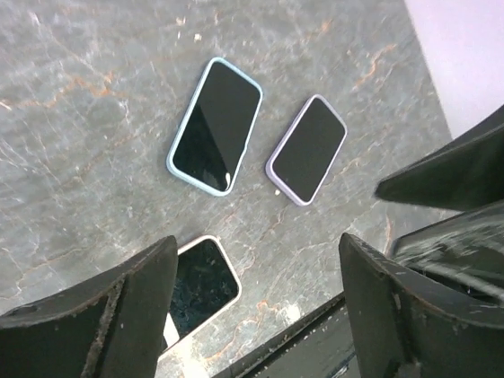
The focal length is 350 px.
Current distance from fingertips to the lilac case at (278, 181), in centimetres? Format: JSON
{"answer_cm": 27.4}
The phone at (214, 132) — how far ahead of the fingertips along the approach axis, in centimetres? Format: JSON
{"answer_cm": 21.9}
right of the claw: the phone at (214, 132)? Format: JSON
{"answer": false}
